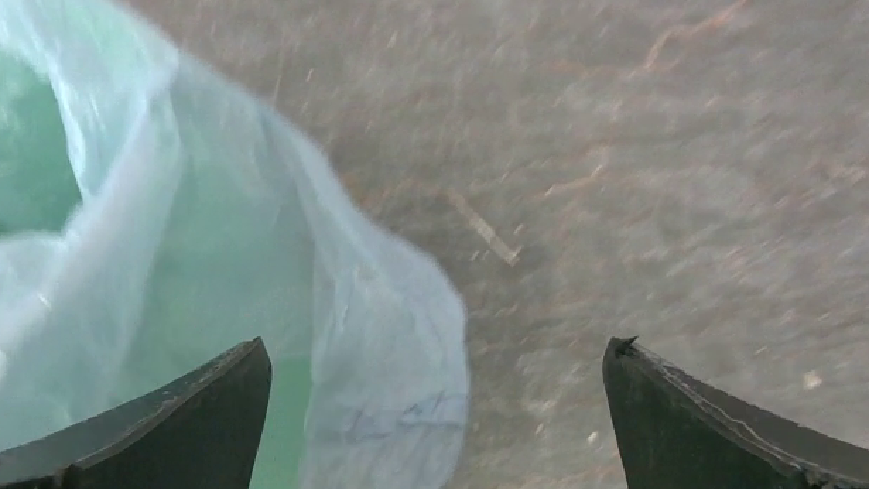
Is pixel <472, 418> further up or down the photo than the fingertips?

down

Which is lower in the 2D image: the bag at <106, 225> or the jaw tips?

the jaw tips

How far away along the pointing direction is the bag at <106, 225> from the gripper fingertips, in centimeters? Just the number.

2.1

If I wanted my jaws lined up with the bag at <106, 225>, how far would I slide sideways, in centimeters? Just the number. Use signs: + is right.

-7.9

